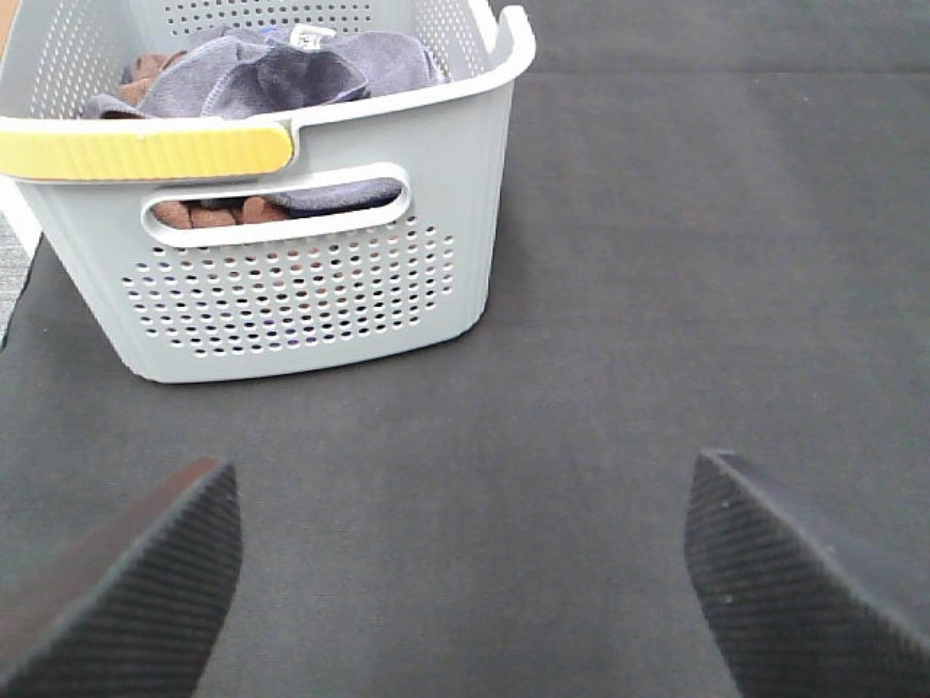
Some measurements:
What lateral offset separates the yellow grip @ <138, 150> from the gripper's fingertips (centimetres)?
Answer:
12.7 centimetres to the left
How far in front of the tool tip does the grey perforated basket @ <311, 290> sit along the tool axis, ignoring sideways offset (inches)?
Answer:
about 10.3 inches
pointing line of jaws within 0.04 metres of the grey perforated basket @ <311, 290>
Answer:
no
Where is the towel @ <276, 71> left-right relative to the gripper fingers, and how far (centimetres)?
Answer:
11.7 centimetres to the left
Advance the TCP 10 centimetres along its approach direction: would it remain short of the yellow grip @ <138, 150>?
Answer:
yes
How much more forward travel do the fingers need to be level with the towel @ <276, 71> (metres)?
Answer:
about 0.405 metres
